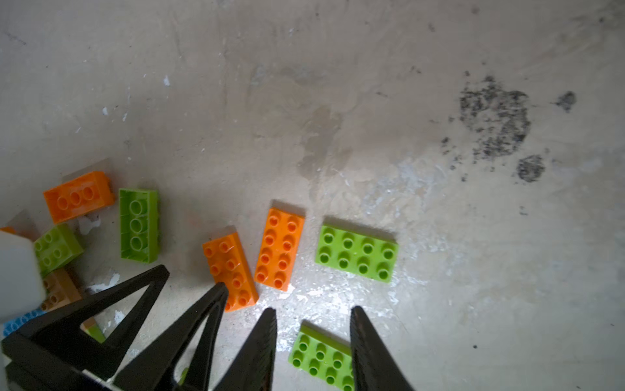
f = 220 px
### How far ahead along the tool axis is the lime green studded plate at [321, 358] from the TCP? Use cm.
5.0 centimeters

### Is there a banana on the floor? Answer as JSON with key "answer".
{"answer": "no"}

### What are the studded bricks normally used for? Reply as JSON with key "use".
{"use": "building toy models"}

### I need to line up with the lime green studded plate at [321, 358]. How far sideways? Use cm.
right 0.8 centimeters

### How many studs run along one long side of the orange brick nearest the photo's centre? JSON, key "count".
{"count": 4}

